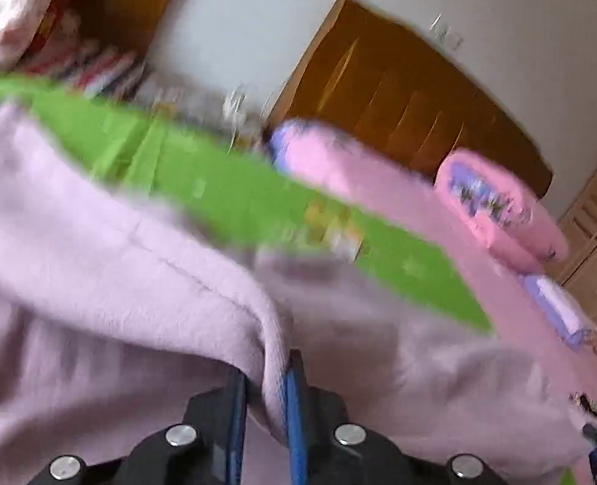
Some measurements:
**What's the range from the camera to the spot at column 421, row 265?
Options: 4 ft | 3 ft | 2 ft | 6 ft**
2 ft

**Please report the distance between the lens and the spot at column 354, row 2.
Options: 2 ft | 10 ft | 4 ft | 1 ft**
4 ft

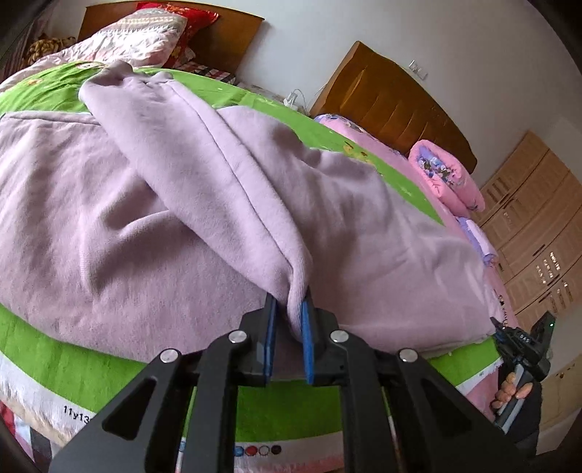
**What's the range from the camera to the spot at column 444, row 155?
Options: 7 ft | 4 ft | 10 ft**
4 ft

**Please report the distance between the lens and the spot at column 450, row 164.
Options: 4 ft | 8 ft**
4 ft

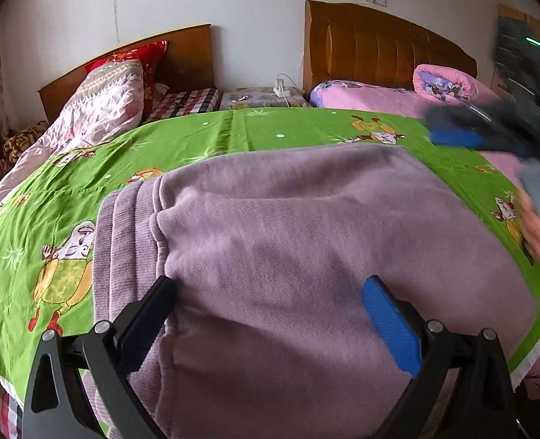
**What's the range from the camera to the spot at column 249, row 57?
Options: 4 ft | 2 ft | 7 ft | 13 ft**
4 ft

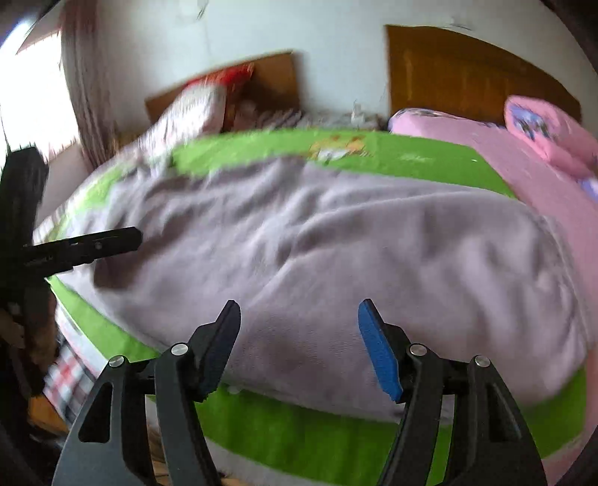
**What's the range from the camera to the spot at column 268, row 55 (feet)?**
4 ft

